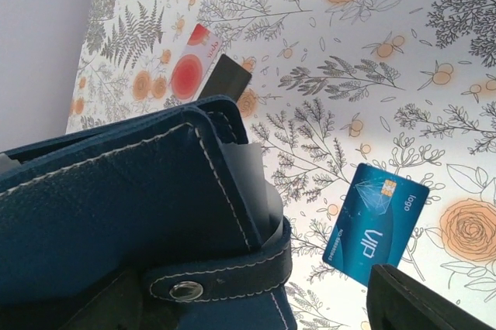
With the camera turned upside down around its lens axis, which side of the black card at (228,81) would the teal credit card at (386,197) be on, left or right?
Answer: left
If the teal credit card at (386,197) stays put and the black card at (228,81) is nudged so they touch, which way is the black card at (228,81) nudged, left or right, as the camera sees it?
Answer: right
